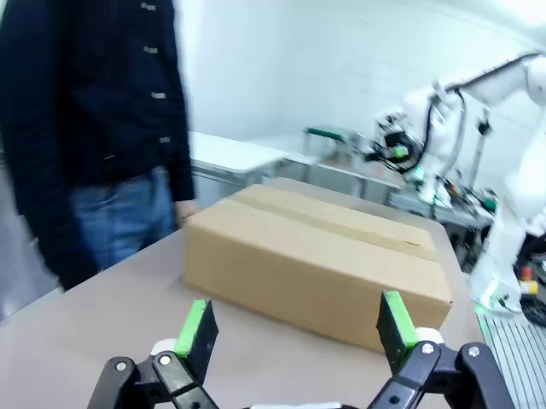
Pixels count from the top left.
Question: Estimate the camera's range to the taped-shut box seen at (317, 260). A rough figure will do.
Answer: 1 ft.

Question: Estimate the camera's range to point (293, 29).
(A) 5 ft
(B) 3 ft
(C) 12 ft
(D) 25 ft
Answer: (C)

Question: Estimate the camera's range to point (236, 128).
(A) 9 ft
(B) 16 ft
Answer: (A)

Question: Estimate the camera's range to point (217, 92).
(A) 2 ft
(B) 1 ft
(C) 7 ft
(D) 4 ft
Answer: (C)

